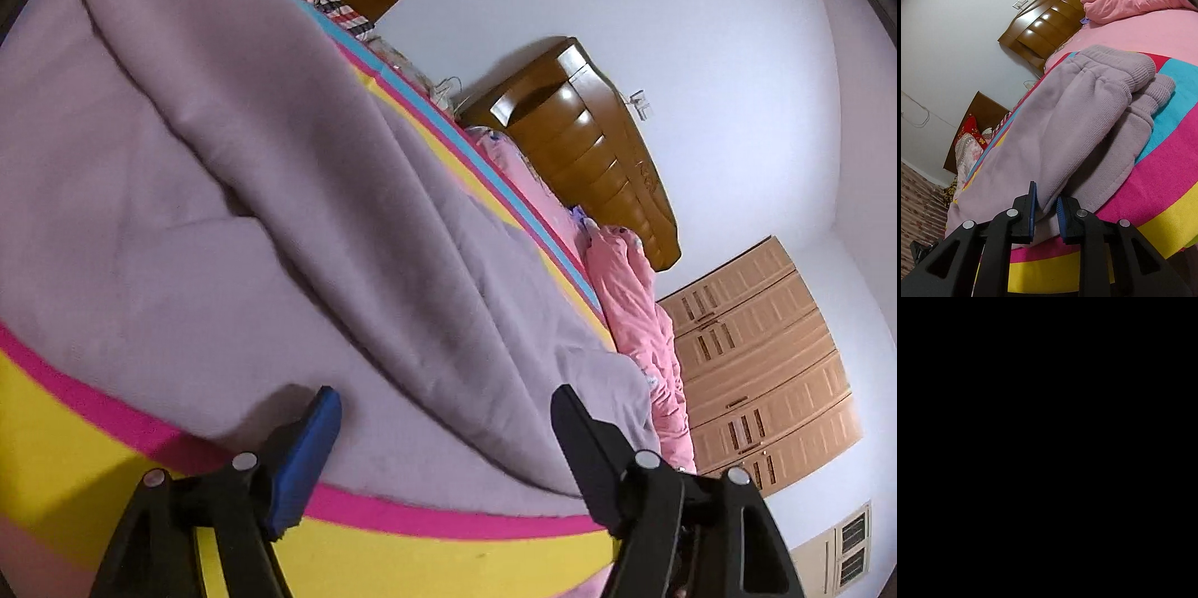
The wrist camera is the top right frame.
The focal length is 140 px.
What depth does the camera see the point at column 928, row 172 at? 181.4 cm
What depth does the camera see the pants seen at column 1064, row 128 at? 12.1 cm
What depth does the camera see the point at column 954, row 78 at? 123.0 cm
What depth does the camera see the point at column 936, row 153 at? 168.6 cm
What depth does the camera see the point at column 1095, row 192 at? 10.9 cm
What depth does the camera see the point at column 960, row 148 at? 138.1 cm
